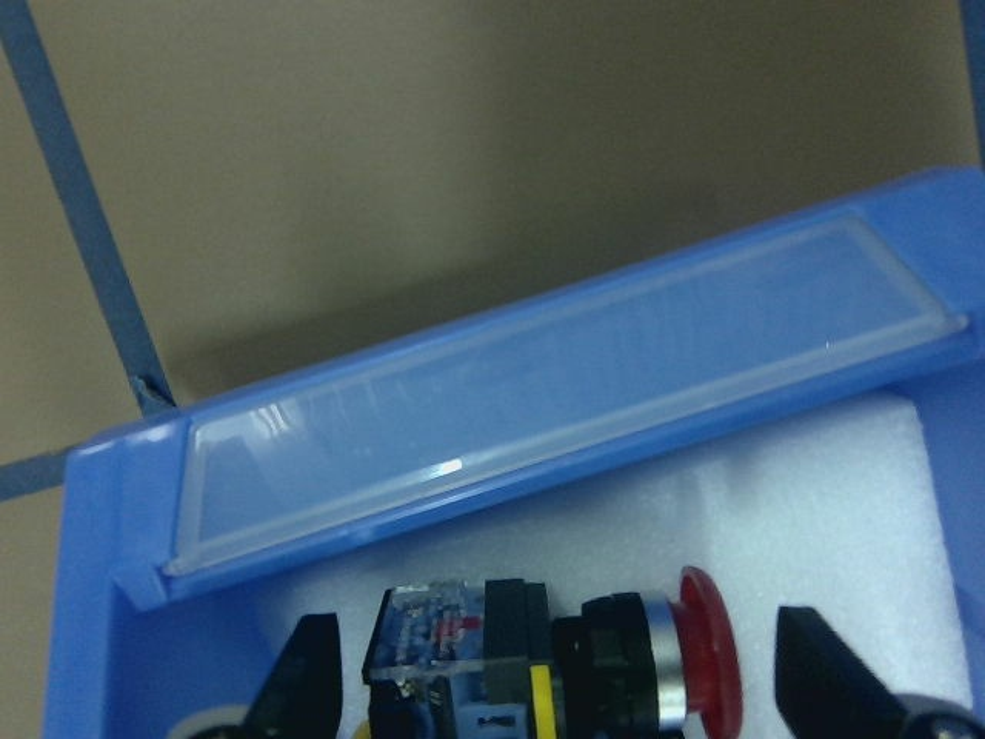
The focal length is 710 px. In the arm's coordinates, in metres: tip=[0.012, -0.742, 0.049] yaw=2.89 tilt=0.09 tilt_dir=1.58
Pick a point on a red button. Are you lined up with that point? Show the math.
Red button: pixel (699, 672)
Going straight down, the gripper lands at: (551, 627)
Offset right in the image ≈ 0.030 m
Offset up in the image ≈ -0.003 m
Image right, in the arm's axes = (cos(yaw), sin(yaw)) = (cos(2.89), sin(2.89)) = (-0.969, 0.249)
Image up, in the arm's axes = (-sin(yaw), cos(yaw)) = (-0.249, -0.969)
Move = offset right × image right + offset up × image up = 0.030 × (-0.969, 0.249) + (-0.003) × (-0.249, -0.969) = (-0.028, 0.010) m
Goal = tip + move = (0.012, -0.742) + (-0.028, 0.010) = (-0.016, -0.732) m
Distance to move = √((-0.028)² + 0.010²) = 0.030 m
Lined up (within 0.02 m)? 0.030 ≥ 0.02, so no
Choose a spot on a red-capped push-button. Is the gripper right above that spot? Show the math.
Red-capped push-button: pixel (616, 678)
Going straight down, the gripper lands at: (551, 627)
Offset right in the image ≈ 0.012 m
Offset up in the image ≈ -0.003 m
Image right, in the arm's axes = (cos(yaw), sin(yaw)) = (cos(2.89), sin(2.89)) = (-0.969, 0.249)
Image up, in the arm's axes = (-sin(yaw), cos(yaw)) = (-0.249, -0.969)
Move = offset right × image right + offset up × image up = 0.012 × (-0.969, 0.249) + (-0.003) × (-0.249, -0.969) = (-0.011, 0.006) m
Goal = tip + move = (0.012, -0.742) + (-0.011, 0.006) = (0.001, -0.736) m
Distance to move = √((-0.011)² + 0.006²) = 0.013 m
Lined up (within 0.02 m)? 0.013 < 0.02, so yes
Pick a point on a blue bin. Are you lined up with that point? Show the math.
Blue bin: pixel (91, 615)
Going straight down, the gripper lands at: (551, 627)
Offset right in the image ≈ -0.087 m
Offset up in the image ≈ 0.019 m
Image right, in the arm's axes = (cos(yaw), sin(yaw)) = (cos(2.89), sin(2.89)) = (-0.969, 0.249)
Image up, in the arm's axes = (-sin(yaw), cos(yaw)) = (-0.249, -0.969)
Move = offset right × image right + offset up × image up = -0.087 × (-0.969, 0.249) + 0.019 × (-0.249, -0.969) = (0.080, -0.040) m
Goal = tip + move = (0.012, -0.742) + (0.080, -0.040) = (0.092, -0.782) m
Distance to move = √(0.080² + (-0.040)²) = 0.089 m
Lined up (within 0.02 m)? 0.089 ≥ 0.02, so no
